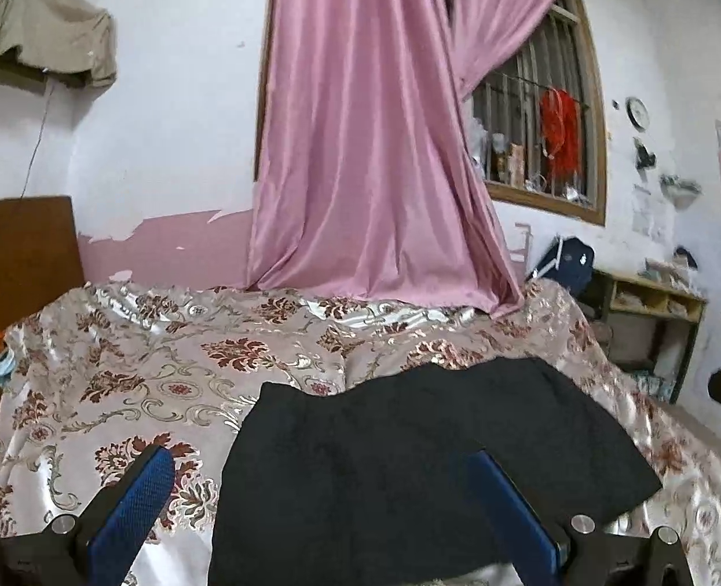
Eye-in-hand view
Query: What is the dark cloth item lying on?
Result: The floral bedspread
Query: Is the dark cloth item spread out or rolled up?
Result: Spread out
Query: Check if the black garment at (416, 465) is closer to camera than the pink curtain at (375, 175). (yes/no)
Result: yes
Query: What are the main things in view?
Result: A bed with a floral cover, a dark cloth item, pink curtains, a barred window, a desk and a wall clock.
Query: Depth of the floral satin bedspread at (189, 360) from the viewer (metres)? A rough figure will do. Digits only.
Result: 0.6
